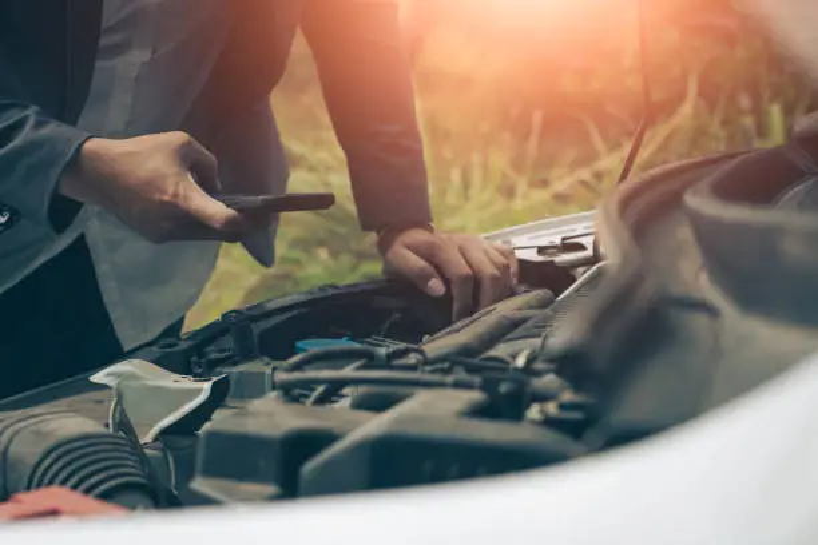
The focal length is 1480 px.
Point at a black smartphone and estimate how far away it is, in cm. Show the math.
Pixel: (278, 202)
Edge pixels: (214, 198), (334, 202)
Span in the image = √((334 − 214)² + (202 − 198)²) = 120 px
Real span ≈ 12.2 cm
Depth = focal length × real span / span in the image = 1480 × 12.2 / 120 = 150.5 cm
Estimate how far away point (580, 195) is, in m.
1.45
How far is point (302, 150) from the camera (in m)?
1.53
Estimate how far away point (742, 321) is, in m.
1.29
